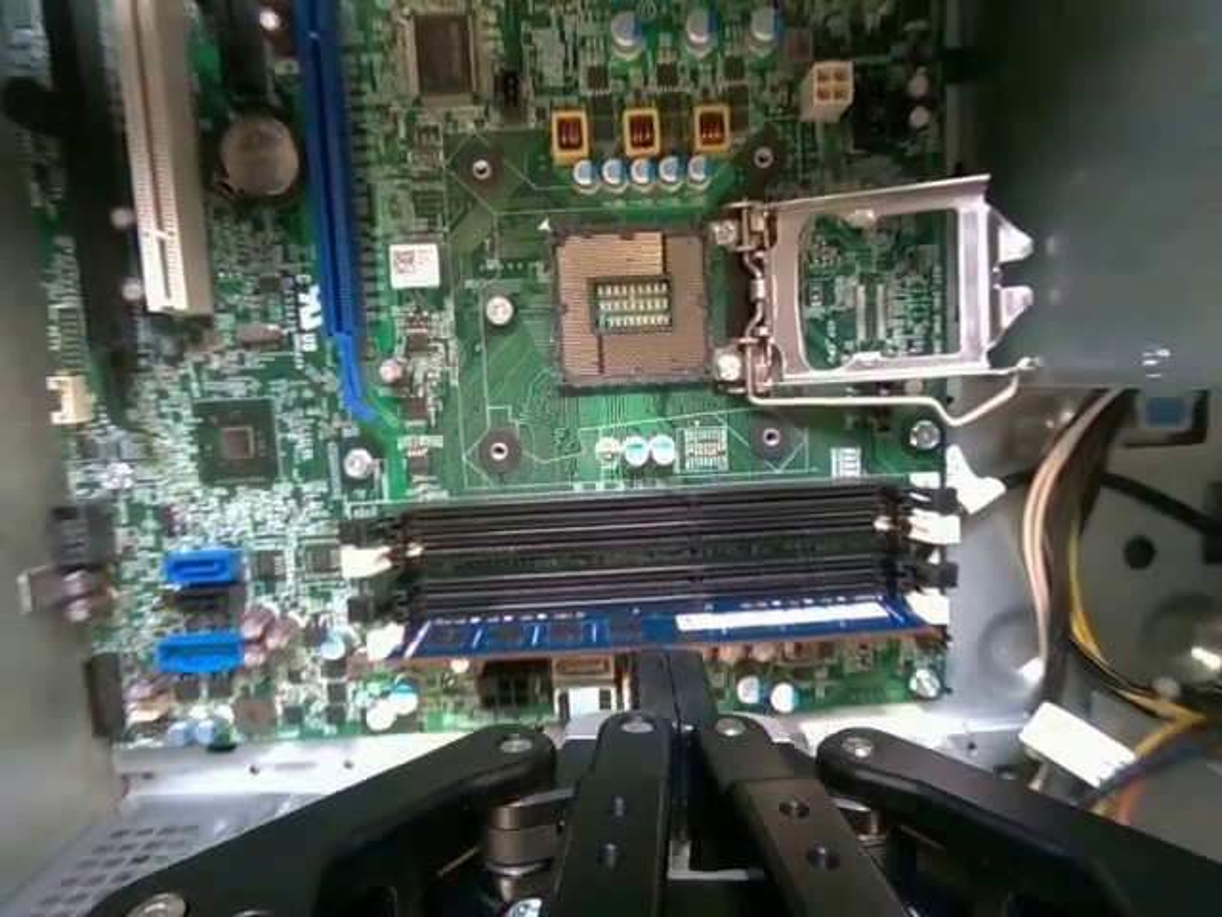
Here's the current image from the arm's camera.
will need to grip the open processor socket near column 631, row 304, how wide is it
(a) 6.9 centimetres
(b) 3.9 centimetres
b
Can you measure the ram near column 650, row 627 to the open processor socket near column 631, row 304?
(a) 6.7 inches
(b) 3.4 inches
b
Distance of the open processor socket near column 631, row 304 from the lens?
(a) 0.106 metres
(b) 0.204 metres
b
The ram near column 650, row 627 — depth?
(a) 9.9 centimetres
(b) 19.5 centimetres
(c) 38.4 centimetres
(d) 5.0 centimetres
b
